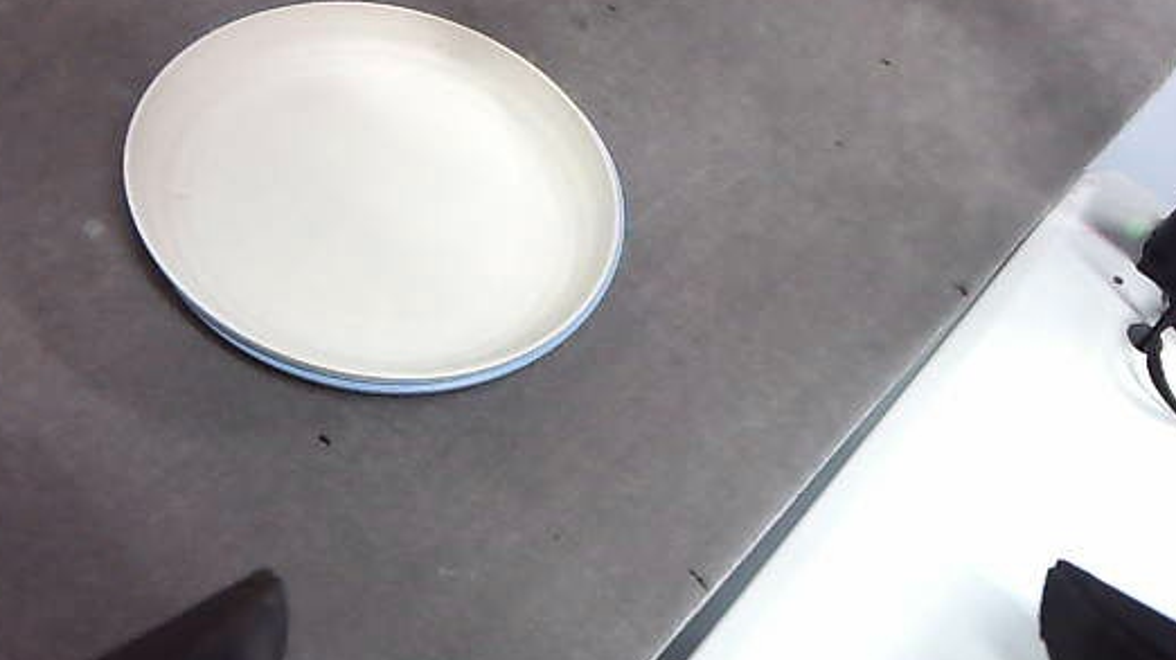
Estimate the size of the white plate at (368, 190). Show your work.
Real span ~ 20.8 cm
Edge pixels: (124, 156), (619, 239)
Span in pixels = sqrt((619 - 124)**2 + (239 - 156)**2) = 502 px
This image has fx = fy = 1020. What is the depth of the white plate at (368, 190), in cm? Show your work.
Depth = focal length * real span / span in pixels = 1020 * 20.8 / 502 = 42.3 cm
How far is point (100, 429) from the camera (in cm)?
38.4
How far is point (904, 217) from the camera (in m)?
0.542
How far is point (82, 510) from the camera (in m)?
0.367
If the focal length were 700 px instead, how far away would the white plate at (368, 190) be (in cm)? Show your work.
Depth = focal length * real span / span in pixels = 700 * 20.8 / 502 = 29.0 cm
